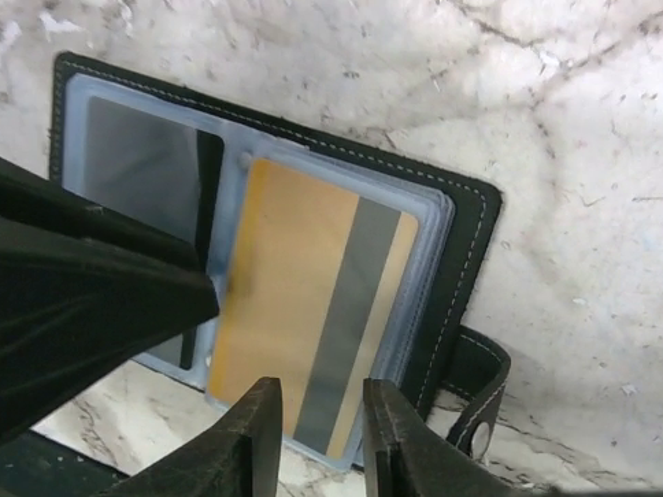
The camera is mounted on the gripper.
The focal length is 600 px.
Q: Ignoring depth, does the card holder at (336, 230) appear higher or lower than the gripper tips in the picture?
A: higher
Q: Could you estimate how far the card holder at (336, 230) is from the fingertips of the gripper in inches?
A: 1.9 inches
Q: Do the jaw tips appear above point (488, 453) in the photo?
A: yes
